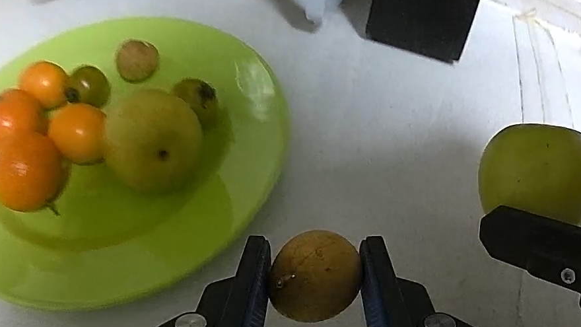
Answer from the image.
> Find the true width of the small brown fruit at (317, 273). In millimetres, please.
approx. 25 mm
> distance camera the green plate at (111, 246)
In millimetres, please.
approx. 166 mm
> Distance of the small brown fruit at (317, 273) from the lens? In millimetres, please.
approx. 104 mm
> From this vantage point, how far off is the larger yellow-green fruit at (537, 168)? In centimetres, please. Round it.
approx. 12 cm
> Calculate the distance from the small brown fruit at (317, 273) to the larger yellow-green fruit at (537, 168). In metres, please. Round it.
approx. 0.08 m
